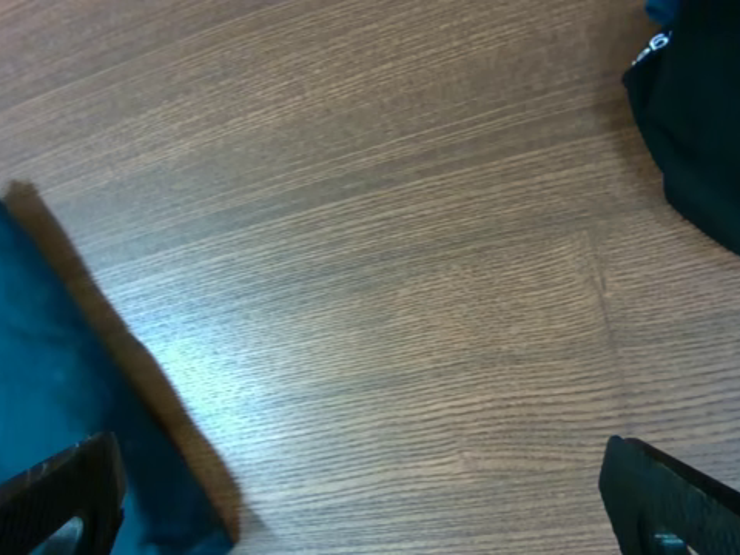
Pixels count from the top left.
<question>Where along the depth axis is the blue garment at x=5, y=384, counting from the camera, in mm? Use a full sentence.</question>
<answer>Looking through the camera, the blue garment at x=5, y=384 is about 284mm away.</answer>
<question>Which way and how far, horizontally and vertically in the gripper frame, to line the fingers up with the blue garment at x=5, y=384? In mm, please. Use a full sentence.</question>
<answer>To center the blue garment at x=5, y=384 on the tool axis, the gripper moves 212mm left and 104mm down.</answer>
